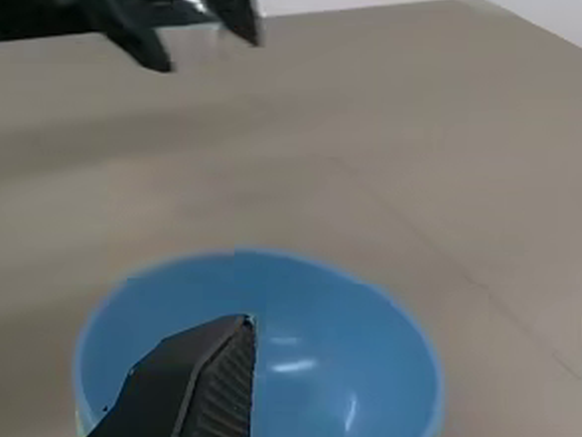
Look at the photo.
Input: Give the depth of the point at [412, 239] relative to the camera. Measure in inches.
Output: Approximately 19.4 in.
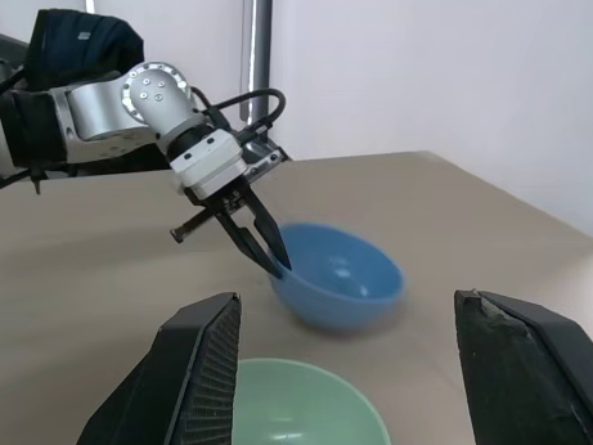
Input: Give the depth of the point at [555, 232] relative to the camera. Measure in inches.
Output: Approximately 28.5 in.
